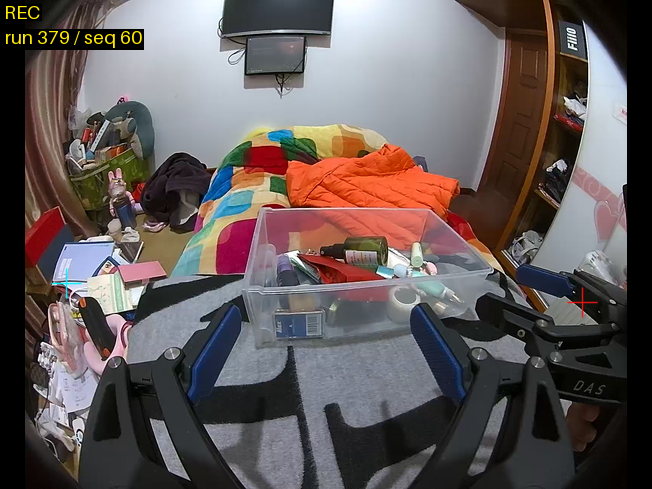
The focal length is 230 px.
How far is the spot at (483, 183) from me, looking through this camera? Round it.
2.0 m
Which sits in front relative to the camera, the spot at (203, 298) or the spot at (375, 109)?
the spot at (203, 298)
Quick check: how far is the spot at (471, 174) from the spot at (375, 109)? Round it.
1.3 m
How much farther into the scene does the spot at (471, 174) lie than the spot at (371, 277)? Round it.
1.8 m
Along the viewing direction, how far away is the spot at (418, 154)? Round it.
1.8 m
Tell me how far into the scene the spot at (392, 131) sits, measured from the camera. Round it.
1.7 m
